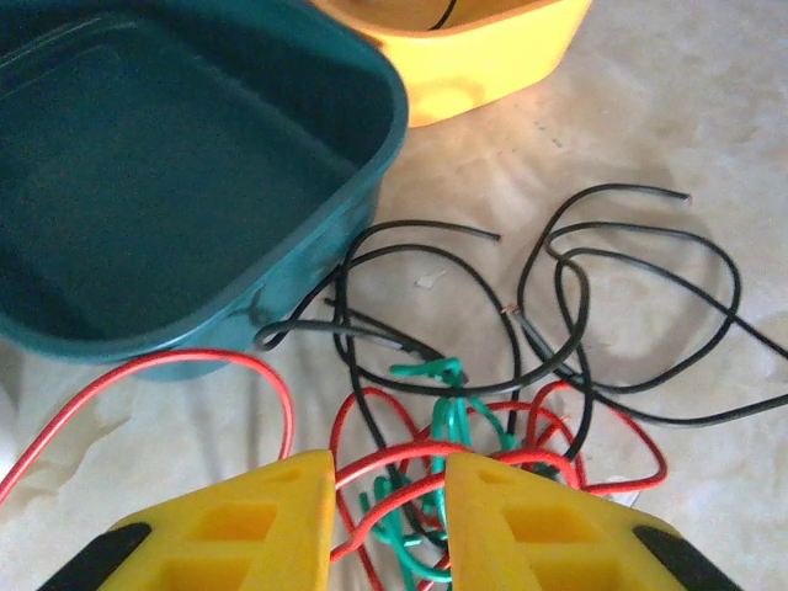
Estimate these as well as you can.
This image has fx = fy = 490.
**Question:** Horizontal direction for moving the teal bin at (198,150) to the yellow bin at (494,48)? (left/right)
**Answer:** Right.

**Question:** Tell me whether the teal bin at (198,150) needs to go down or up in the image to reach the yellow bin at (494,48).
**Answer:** Up.

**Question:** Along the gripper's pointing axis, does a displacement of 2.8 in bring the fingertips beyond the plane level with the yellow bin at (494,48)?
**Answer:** No.

